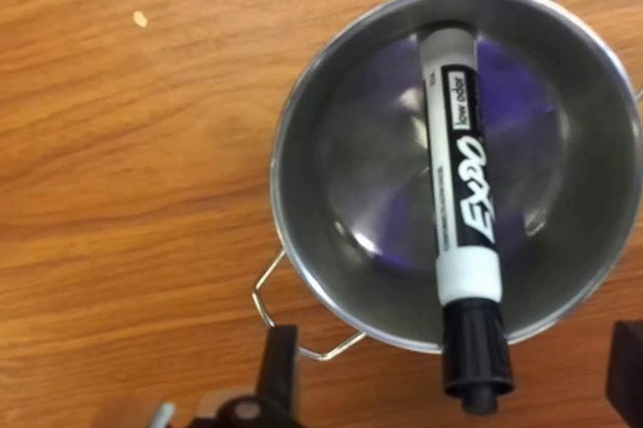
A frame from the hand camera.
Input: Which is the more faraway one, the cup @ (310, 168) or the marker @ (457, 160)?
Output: The cup
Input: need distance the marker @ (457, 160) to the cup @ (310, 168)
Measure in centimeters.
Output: Approx. 6 centimeters
